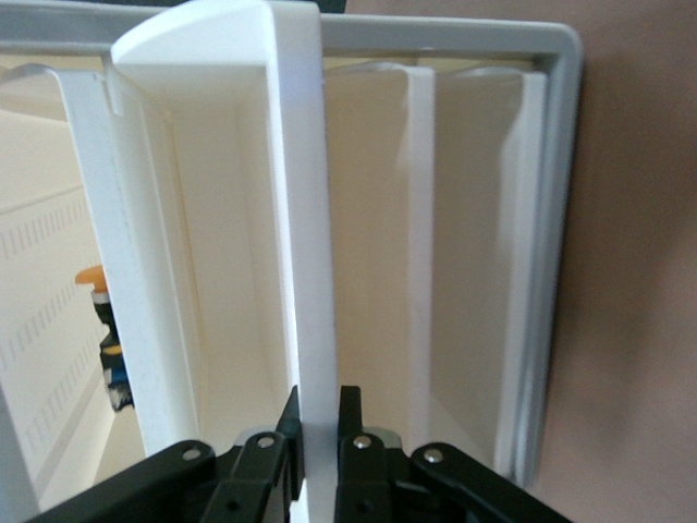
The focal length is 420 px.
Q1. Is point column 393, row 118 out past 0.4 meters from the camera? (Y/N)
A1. N

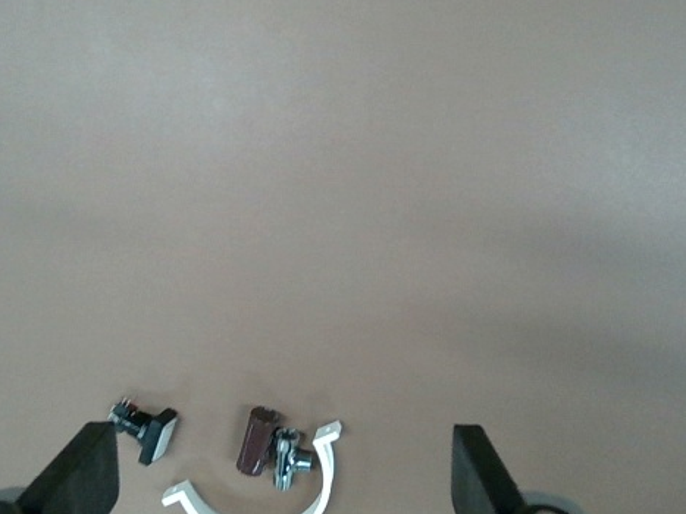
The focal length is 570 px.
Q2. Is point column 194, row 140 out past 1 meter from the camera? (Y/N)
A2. N

